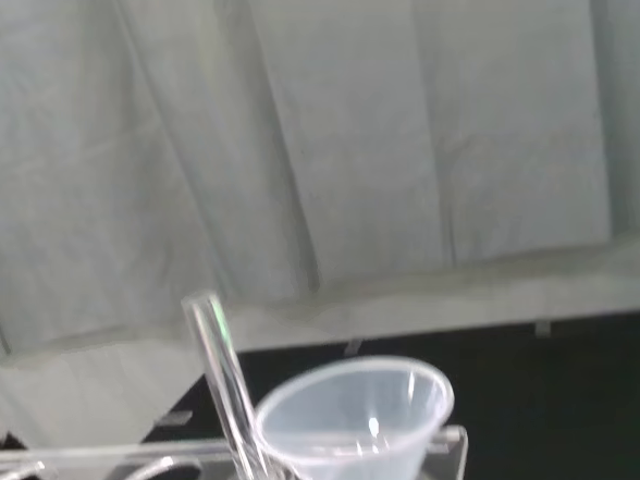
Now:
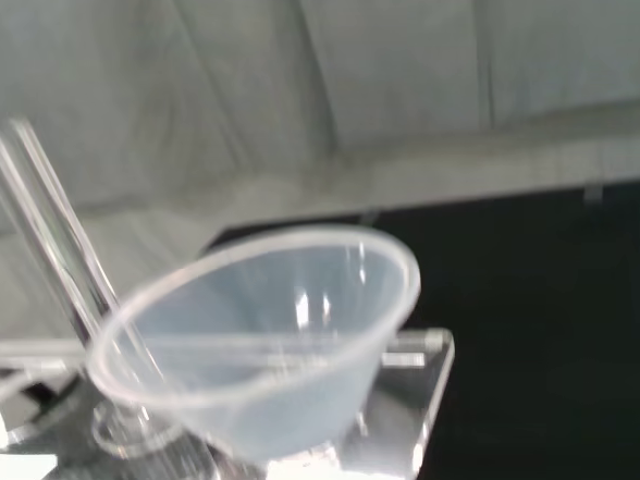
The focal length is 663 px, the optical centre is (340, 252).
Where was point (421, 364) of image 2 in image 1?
[452, 447]
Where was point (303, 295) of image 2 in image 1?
[373, 404]
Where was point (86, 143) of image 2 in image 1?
[85, 278]
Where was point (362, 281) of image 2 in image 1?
[416, 391]
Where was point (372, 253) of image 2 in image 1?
[421, 375]
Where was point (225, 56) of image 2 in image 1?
[223, 205]
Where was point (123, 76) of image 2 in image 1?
[127, 220]
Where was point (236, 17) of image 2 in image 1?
[235, 175]
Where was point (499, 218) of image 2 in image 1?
[468, 348]
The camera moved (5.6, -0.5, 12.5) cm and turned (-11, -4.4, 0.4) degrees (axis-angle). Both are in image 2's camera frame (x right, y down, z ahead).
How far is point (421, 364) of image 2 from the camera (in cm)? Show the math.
In image 1: (452, 447)
Lens distortion: small
Corrected for the turn = (452, 447) rotated by (11, 4.4, -0.4) degrees = (501, 316)
Parallax in x = 501 − 421 = 80 px
Pixels from centre = 501 − 340 = 161 px
Depth = (focal length × move right − pixels from centre × move ahead) / parallax = (663 × 5.6 − 161 × 12.5) / 80 = (3712.8 − 2012.5) / 80 = 1700.3 / 80 = 21.3 cm
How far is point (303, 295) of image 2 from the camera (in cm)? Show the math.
In image 1: (373, 404)
Lens distortion: small
Corrected for the turn = (373, 404) rotated by (11, 4.4, -0.4) degrees = (424, 274)
Parallax in x = 424 − 303 = 121 px
Pixels from centre = 424 − 340 = 84 px
Depth = (focal length × move right − pixels from centre × move ahead) / parallax = (663 × 5.6 − 84 × 12.5) / 121 = (3712.8 − 1050) / 121 = 2662.8 / 121 = 22.0 cm
